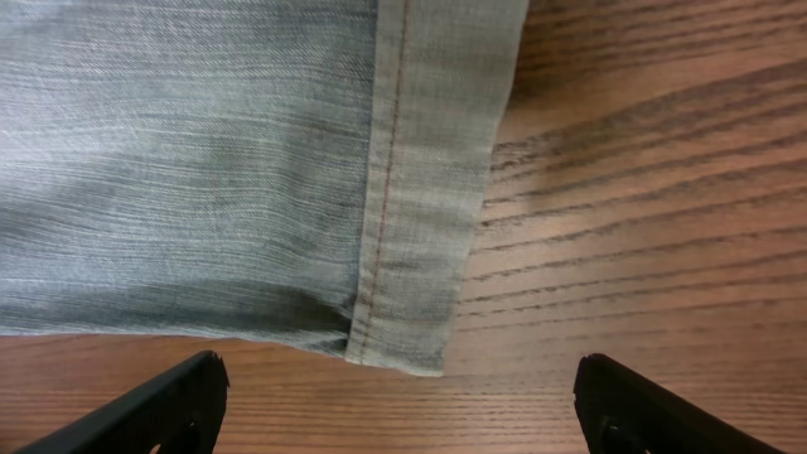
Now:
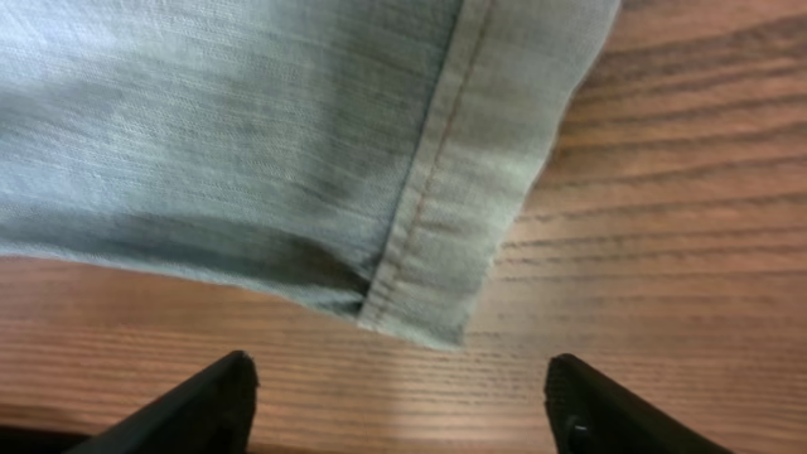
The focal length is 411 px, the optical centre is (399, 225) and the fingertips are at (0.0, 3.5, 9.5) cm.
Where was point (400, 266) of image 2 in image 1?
[372, 304]
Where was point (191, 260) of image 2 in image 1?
[193, 320]
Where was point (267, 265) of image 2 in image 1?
[260, 316]
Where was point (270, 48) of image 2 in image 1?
[225, 130]
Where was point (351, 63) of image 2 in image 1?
[295, 133]
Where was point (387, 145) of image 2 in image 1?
[339, 199]
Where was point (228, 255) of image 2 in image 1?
[226, 311]
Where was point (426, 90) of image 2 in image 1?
[363, 147]
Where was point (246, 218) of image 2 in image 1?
[237, 276]
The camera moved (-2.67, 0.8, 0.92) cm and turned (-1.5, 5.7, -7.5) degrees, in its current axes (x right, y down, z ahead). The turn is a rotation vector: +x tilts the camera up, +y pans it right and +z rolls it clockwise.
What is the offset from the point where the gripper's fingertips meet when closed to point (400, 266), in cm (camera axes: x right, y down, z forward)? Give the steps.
Same point in image 1: (372, 304)
Lens distortion: small
With the camera's turn undone = (372, 304) rotated by (1.5, -5.7, 7.5) degrees = (321, 287)
Parallax in x = 321 − 400 = -79 px
Pixels from centre = 321 − 399 = -78 px
Depth = (focal length × move right − pixels from centre × move ahead) ÷ parallax = (411 × (-2.67) − (-78) × 0.92) ÷ (-79) = (-1097.37 − (-71.76)) ÷ (-79) = -1025.61 ÷ (-79) = 13.0 cm
Right of the camera = (x − centre x) × depth ÷ focal length = (400 − 399) × 13.0 ÷ 411 = 0.0 cm
Down from the camera = (y − centre y) × depth ÷ focal length = (266 − 225) × 13.0 ÷ 411 = 1.3 cm
From the fingertips = (right, down, depth) − fingertips = (0.0, 1.3, 13.0) − (0.0, 3.5, 9.5) = (0.0, -2.2, 3.5) cm
Between the fingers? no
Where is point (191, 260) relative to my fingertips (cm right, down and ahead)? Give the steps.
Same point in image 1: (193, 320)
Lens distortion: small
With the camera's turn undone = (193, 320) rotated by (1.5, -5.7, 7.5) degrees = (129, 282)
Parallax in x = 129 − 191 = -62 px
Pixels from centre = 129 − 399 = -270 px
Depth = (focal length × move right − pixels from centre × move ahead) ÷ parallax = (411 × (-2.67) − (-270) × 0.92) ÷ (-62) = (-1097.37 − (-248.4)) ÷ (-62) = -848.97 ÷ (-62) = 13.7 cm
Right of the camera = (x − centre x) × depth ÷ focal length = (191 − 399) × 13.7 ÷ 411 = -6.9 cm
Down from the camera = (y − centre y) × depth ÷ focal length = (260 − 225) × 13.7 ÷ 411 = 1.2 cm
From the fingertips = (right, down, depth) − fingertips = (-6.9, 1.2, 13.7) − (0.0, 3.5, 9.5) = (-6.9, -2.3, 4.2) cm
Between the fingers? no
